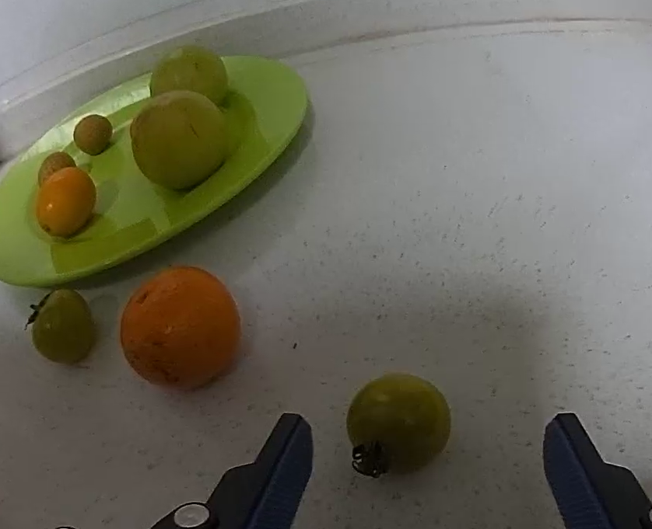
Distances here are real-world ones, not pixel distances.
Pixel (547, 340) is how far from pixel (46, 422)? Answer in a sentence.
distance from pixel (46, 422) to pixel (547, 340) is roughly 0.196 meters
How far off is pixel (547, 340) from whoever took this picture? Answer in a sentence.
The range from the camera to pixel (547, 340) is 0.151 meters.
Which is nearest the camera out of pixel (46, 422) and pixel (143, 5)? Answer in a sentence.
Between pixel (46, 422) and pixel (143, 5), the lens is nearest to pixel (46, 422).
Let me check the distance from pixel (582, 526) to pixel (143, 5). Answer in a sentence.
The distance from pixel (582, 526) to pixel (143, 5) is 0.408 meters.
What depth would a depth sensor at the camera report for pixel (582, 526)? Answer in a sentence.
Pixel (582, 526) lies at roughly 0.071 meters from the camera.
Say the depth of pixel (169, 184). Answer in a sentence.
From the viewpoint of this photo, pixel (169, 184) is 0.226 meters away.
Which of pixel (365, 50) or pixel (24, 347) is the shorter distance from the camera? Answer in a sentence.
Of pixel (365, 50) and pixel (24, 347), the camera is closer to pixel (24, 347).
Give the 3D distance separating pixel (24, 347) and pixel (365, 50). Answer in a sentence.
The distance of pixel (24, 347) from pixel (365, 50) is about 0.309 meters.
